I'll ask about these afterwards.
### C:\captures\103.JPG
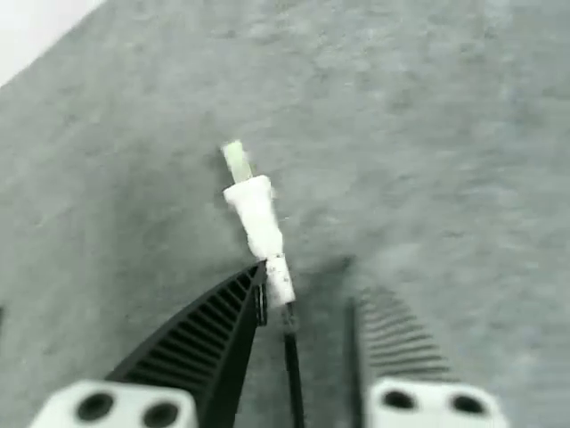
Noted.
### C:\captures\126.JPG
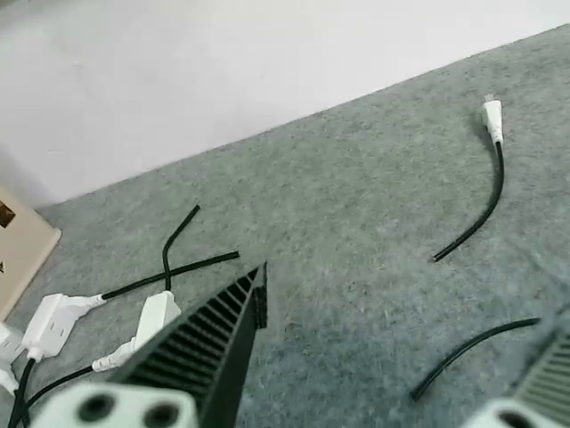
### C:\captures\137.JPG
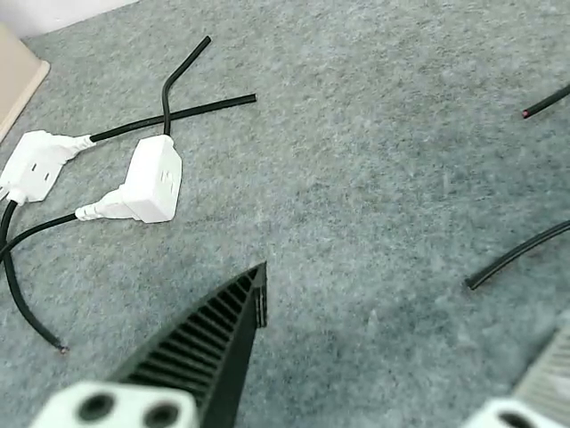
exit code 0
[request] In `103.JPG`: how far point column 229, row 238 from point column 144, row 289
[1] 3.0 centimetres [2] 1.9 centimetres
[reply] 1
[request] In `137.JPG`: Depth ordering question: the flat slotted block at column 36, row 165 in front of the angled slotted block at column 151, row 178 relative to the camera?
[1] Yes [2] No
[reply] 2
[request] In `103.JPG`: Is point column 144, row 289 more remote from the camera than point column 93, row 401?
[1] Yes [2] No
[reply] 1
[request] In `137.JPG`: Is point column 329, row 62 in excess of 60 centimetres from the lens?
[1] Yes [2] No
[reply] 2
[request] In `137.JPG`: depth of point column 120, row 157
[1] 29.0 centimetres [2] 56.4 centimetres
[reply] 1
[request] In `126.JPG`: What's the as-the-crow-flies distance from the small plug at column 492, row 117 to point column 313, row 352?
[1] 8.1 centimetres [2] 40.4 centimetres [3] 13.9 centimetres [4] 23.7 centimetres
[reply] 4
